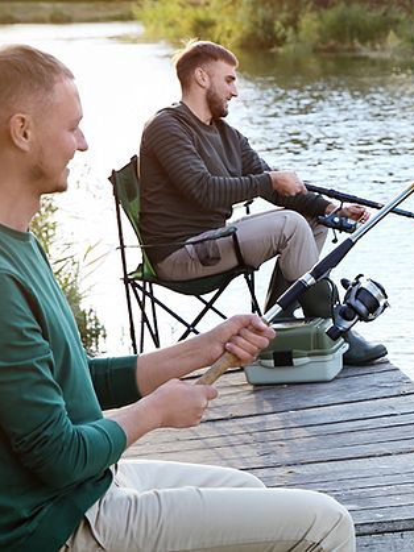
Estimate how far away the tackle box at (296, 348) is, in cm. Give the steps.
Endpoints: (243, 367), (343, 363)
Real size: about 30.1 cm
Apparent size = sqrt((343 - 243)^2 + (367 - 363)^2) = 100 px
Focal length: about 1460 px
Distance from the camera = focal length * real size / apparent size = 1460 * 30.1 / 100 = 439.5 cm
